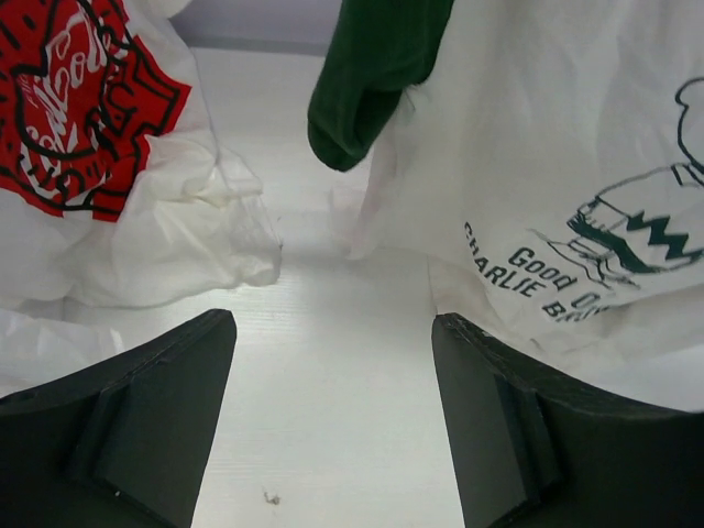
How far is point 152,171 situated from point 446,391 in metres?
0.437

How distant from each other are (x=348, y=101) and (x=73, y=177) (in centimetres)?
33.9

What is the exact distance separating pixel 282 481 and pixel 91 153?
0.391m

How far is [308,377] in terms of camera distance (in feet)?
1.559

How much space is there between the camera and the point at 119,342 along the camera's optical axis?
1.509 ft

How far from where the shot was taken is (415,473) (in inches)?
18.03

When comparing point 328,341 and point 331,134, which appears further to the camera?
point 328,341

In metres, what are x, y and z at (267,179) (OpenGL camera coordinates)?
(-0.100, 0.114, -0.538)

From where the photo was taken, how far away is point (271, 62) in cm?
59.1

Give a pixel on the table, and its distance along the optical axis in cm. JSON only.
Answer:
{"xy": [330, 440], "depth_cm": 45.8}

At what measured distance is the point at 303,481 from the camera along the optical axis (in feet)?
1.455

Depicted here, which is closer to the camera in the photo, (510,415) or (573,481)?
(573,481)

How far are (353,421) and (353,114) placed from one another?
13.72 inches

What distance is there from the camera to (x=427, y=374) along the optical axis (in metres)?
0.491

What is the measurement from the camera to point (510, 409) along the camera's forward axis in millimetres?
83

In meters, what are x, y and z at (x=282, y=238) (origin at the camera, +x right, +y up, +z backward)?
(-0.079, 0.039, -0.519)

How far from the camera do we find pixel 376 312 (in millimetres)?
505

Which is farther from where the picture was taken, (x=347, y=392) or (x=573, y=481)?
(x=347, y=392)
